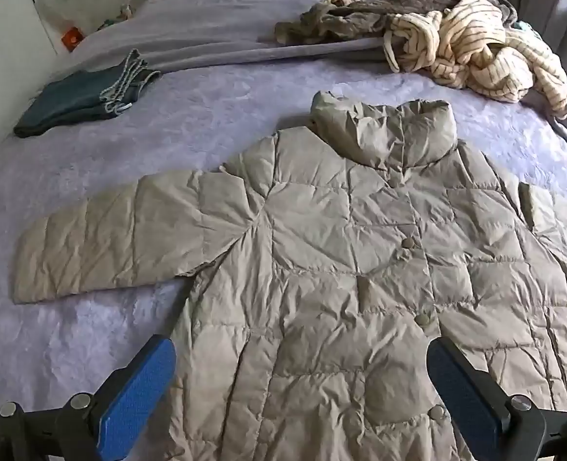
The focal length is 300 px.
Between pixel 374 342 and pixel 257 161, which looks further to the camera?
pixel 257 161

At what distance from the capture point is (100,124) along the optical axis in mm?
468

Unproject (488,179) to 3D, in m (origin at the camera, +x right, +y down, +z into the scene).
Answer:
(0.272, -0.073, 0.330)

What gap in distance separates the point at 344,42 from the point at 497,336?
55.9 cm

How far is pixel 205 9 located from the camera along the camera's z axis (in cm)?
75.8

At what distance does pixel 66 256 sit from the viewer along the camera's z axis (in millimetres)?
295

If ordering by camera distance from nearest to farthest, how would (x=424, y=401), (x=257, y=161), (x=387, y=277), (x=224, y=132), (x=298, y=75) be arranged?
(x=424, y=401) < (x=387, y=277) < (x=257, y=161) < (x=224, y=132) < (x=298, y=75)

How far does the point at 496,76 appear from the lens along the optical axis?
0.44 metres

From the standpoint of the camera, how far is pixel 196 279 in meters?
0.28

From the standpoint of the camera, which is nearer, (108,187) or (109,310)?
(109,310)

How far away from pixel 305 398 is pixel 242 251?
0.15m

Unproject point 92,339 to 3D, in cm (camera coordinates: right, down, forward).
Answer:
(-21.0, 11.4, 26.3)

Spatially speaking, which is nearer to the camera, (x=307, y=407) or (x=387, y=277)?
(x=307, y=407)

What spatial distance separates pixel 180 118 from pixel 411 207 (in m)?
0.37

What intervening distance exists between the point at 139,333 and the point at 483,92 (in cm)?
73.4

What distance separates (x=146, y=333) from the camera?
0.887 feet

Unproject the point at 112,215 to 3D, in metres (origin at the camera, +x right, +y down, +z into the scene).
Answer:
(-0.203, -0.020, 0.316)

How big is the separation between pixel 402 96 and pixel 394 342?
0.44m

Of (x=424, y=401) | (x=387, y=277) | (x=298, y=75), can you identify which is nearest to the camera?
(x=424, y=401)

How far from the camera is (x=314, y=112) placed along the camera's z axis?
0.37 meters

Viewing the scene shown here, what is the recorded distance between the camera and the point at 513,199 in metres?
0.32

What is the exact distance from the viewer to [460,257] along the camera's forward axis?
274 millimetres

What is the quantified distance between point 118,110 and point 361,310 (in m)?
0.54
